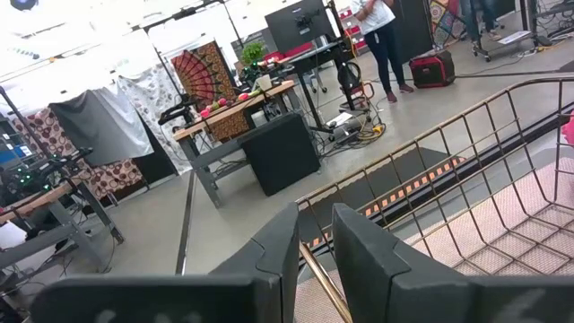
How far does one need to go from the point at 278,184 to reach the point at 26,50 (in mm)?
3335

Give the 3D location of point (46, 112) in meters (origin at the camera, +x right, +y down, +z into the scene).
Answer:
(-2.867, -0.607, 3.384)

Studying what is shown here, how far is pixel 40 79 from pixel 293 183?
3.314 metres

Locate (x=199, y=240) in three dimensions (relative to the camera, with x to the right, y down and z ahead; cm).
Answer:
(-79.2, 67.4, 254.9)

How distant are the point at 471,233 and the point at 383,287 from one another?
11.67 inches

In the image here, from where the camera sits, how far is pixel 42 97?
3492 mm

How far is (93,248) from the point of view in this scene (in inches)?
94.88

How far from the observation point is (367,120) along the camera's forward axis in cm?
289.1

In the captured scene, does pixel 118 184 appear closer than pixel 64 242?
No

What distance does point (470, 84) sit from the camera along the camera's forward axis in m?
2.614

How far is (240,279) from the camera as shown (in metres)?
0.035

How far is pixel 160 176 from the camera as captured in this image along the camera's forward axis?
4177mm

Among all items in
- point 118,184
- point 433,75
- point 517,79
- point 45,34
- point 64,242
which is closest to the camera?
point 517,79

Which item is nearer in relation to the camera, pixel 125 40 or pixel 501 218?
pixel 501 218

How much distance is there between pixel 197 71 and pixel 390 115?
224.5 cm

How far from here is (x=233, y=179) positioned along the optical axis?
3527mm

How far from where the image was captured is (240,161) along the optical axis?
9.925 ft
